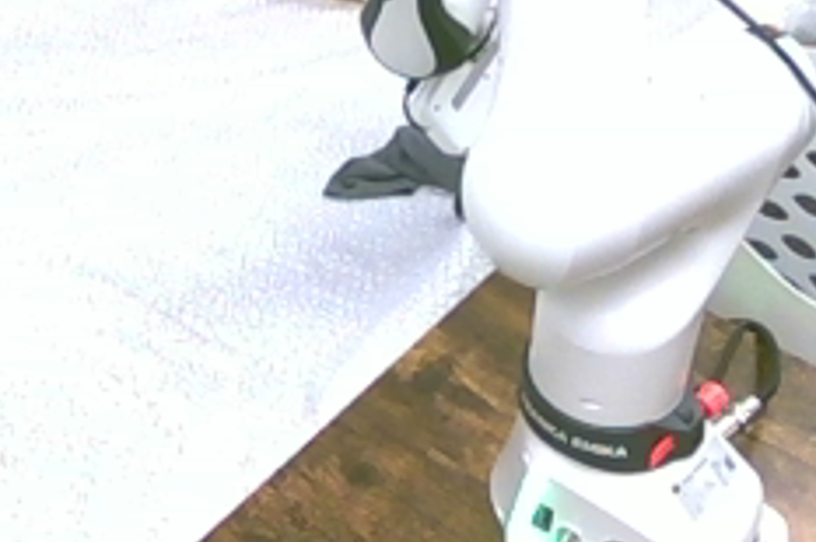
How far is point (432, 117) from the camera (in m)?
1.339
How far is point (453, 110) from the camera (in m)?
1.353
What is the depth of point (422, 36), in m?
1.163
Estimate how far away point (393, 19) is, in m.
1.162
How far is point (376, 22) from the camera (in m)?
1.177
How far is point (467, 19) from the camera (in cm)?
118.9
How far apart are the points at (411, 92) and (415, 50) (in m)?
0.163
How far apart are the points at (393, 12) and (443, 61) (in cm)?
6.3
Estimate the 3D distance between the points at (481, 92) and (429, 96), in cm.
6.1
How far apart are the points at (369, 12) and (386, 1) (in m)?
0.030
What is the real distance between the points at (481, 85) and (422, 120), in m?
0.072
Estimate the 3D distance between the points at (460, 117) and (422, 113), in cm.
4.2
